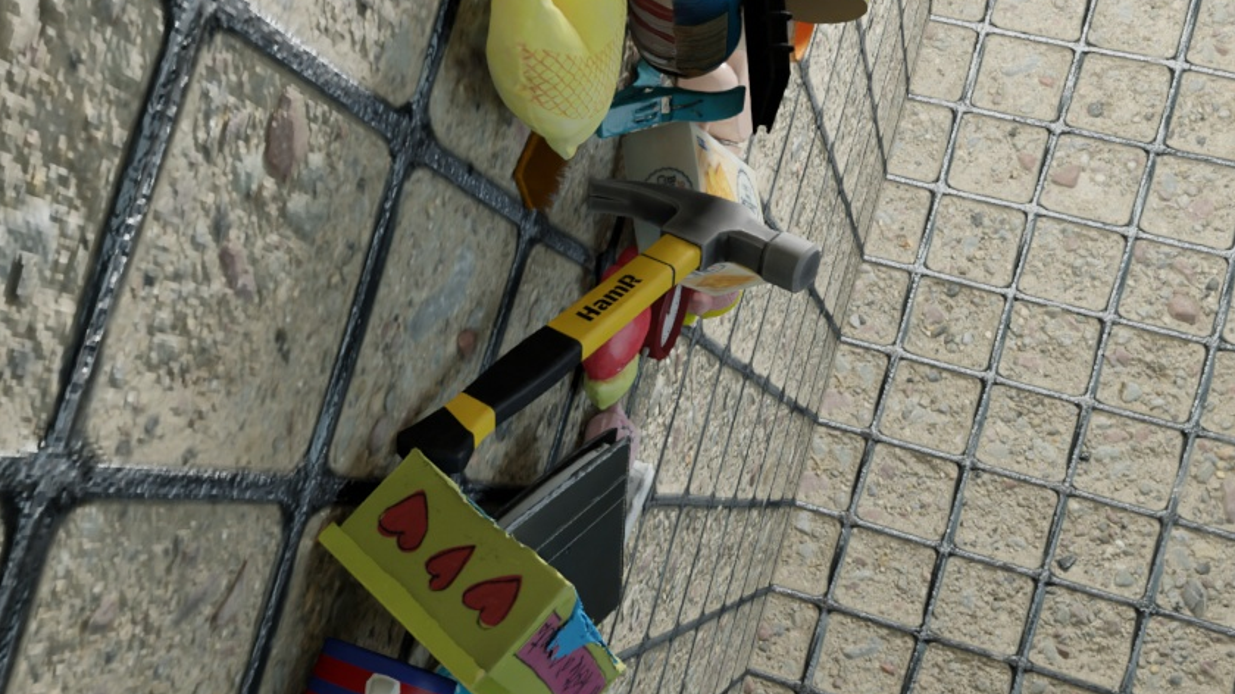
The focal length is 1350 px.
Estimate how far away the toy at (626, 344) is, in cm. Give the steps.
Edges: (636, 249), (598, 410)
Physical span ≈ 12.8 cm
Span in the image = √((636 - 598)² + (410 - 249)²) = 165 px
Depth = focal length · physical span / span in the image = 1350 · 12.8 / 165 = 104.7 cm
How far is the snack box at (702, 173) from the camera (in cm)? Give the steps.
Edges: (694, 123), (694, 289)
Physical span ≈ 13.3 cm
Span in the image = 289 - 123 = 166 px
Depth = focal length · physical span / span in the image = 1350 · 13.3 / 166 = 108.2 cm
